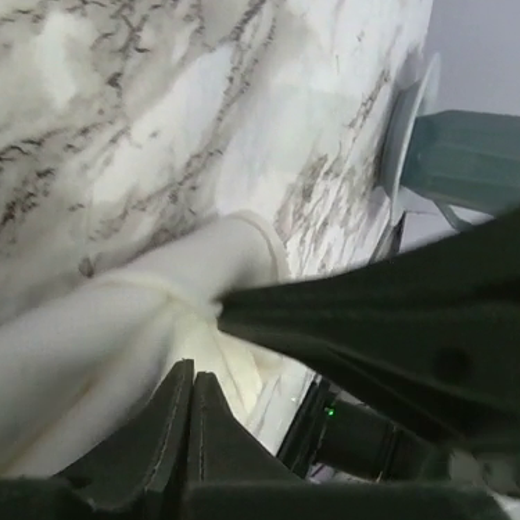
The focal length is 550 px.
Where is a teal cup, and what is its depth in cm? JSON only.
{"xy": [473, 161], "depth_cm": 43.9}
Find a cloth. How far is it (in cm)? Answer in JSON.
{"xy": [17, 401], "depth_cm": 10.3}
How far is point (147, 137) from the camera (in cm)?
13.8
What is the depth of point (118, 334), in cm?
12.8
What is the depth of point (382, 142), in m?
0.438
